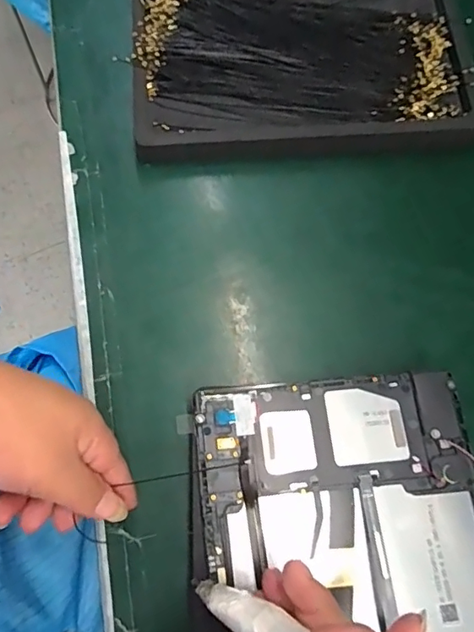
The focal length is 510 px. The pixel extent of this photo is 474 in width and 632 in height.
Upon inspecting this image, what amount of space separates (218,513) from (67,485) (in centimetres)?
8.3

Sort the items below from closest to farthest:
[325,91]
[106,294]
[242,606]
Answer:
[242,606], [106,294], [325,91]

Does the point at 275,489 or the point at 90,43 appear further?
the point at 90,43

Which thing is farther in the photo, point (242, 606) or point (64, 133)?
point (64, 133)

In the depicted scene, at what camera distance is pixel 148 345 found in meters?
0.33

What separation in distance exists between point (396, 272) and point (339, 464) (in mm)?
139

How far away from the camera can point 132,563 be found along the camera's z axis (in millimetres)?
289

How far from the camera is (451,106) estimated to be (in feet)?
1.23

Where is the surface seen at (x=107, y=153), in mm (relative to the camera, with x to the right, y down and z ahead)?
(-96, -119, 364)

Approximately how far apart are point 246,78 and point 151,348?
21.0 cm

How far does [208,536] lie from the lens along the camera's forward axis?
0.892 feet

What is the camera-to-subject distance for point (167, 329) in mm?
334

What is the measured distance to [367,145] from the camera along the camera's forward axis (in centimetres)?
36.5

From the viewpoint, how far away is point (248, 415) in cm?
29.1

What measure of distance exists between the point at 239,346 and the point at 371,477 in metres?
0.11

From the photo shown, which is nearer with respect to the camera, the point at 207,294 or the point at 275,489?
the point at 275,489

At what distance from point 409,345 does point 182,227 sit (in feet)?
0.56

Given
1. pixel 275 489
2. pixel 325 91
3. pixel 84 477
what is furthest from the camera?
pixel 325 91

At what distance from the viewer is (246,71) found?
374mm

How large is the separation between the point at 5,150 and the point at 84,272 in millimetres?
1106

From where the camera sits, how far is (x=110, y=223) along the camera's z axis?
353mm

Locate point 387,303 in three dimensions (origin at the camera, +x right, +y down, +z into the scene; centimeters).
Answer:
(9.9, -0.8, 34.8)

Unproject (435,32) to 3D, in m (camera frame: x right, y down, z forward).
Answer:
(0.144, -0.207, 0.384)
